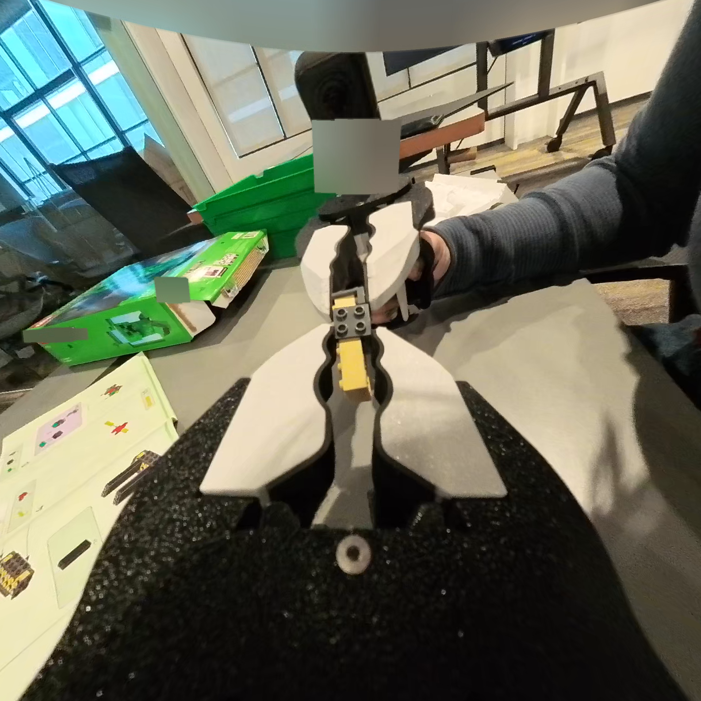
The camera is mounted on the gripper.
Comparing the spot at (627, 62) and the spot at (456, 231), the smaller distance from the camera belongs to the spot at (456, 231).
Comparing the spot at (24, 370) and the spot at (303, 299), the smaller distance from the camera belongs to the spot at (303, 299).
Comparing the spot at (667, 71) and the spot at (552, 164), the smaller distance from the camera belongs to the spot at (667, 71).
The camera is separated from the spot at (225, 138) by 3.6 m.
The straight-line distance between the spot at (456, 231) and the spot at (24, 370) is 3.6 m.
